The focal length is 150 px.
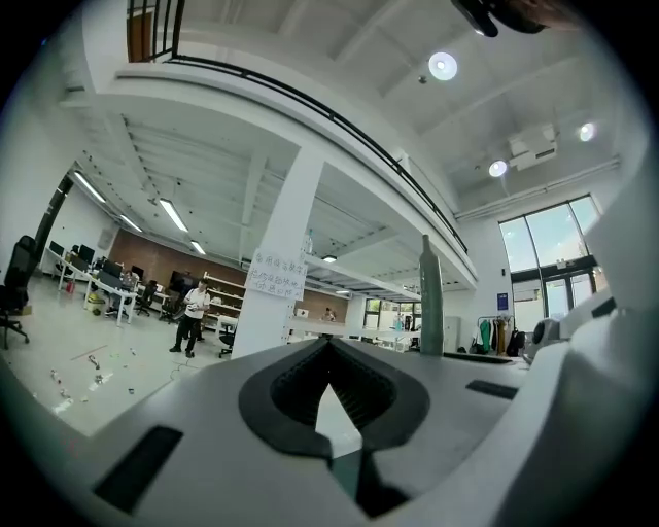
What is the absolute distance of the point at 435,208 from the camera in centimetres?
282.3

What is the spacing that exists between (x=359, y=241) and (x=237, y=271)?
4298 mm

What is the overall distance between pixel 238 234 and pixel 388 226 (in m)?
3.082

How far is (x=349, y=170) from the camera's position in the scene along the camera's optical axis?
1.215 meters

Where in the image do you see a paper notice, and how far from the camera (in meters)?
(273, 275), 0.734 meters

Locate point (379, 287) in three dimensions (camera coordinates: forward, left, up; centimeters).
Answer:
(152.3, -50.5, -24.7)

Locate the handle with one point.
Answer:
(431, 300)

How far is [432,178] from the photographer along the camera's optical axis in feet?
11.406

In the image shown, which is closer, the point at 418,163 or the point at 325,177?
the point at 325,177

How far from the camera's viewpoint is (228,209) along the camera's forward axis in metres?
2.294

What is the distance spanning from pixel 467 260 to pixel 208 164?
16.051 ft

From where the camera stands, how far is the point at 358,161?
1316 millimetres

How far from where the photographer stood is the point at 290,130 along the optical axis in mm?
958

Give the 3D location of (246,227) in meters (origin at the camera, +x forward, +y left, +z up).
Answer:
(2.417, 1.393, 0.597)

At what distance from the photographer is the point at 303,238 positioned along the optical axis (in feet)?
2.873

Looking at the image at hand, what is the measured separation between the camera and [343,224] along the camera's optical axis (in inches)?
93.82

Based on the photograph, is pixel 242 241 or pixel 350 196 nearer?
pixel 350 196

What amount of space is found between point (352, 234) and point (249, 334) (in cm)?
227.8

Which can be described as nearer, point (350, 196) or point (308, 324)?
point (308, 324)
